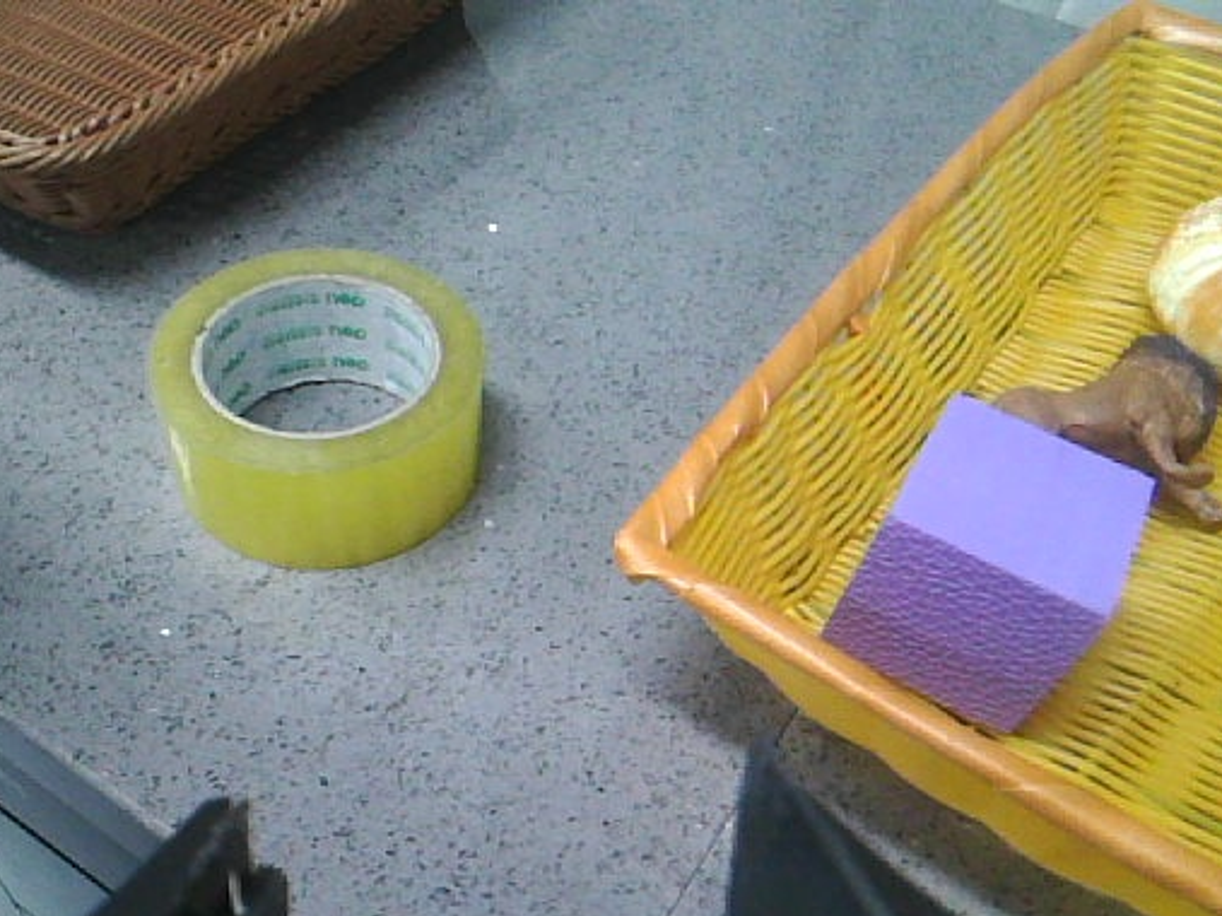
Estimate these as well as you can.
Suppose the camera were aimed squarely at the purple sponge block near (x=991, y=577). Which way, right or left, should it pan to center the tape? Left
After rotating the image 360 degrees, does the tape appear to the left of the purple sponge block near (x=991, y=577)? Yes
